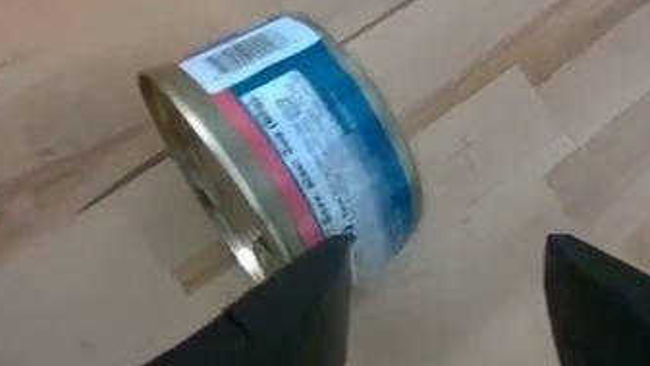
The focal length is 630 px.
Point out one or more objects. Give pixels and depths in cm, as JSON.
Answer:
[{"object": "tin can", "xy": [286, 168], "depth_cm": 14.7}]

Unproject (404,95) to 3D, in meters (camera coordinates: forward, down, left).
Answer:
(0.240, -0.034, -0.031)

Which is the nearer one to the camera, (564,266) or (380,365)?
(564,266)

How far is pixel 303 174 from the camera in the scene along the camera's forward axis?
14.9 centimetres

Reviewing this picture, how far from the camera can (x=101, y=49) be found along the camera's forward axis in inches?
8.82

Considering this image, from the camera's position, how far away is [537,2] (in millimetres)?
254

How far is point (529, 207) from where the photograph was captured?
0.24m

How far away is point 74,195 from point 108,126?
26 mm

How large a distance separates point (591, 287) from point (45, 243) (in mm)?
184

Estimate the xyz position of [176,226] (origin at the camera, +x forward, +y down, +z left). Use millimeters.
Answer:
(223, 15, 50)

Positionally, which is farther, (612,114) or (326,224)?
(612,114)

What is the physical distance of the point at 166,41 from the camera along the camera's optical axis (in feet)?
0.75

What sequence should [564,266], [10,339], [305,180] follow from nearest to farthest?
[564,266] < [305,180] < [10,339]

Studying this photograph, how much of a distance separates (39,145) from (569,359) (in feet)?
0.61

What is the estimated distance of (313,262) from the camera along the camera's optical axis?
0.09 m

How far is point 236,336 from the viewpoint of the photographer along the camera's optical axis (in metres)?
0.07

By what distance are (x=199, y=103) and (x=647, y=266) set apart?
202mm

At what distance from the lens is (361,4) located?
241 millimetres
